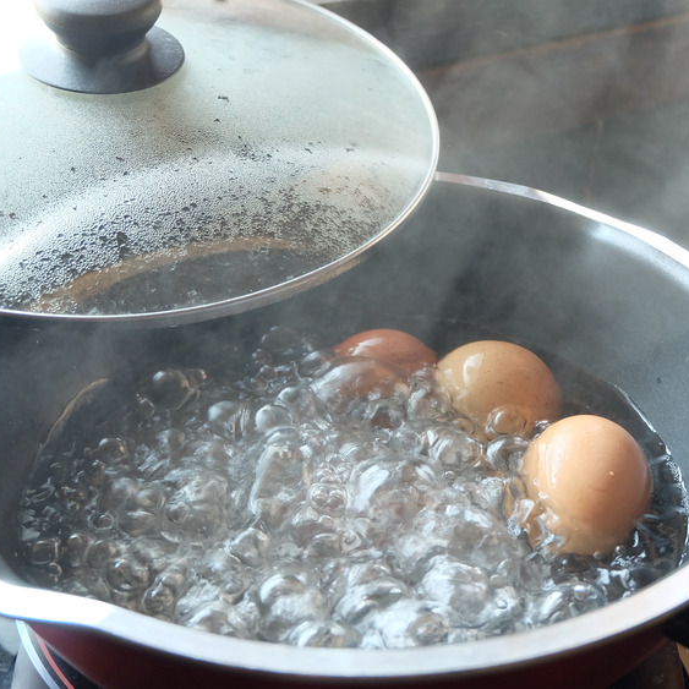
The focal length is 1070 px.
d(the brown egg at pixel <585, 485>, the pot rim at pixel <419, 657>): 6 in
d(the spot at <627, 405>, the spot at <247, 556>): 8 in
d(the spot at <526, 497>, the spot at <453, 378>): 3 in
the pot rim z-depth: 12 in
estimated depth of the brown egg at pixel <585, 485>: 17 in
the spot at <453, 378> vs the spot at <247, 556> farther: the spot at <453, 378>
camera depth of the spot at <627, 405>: 19 in
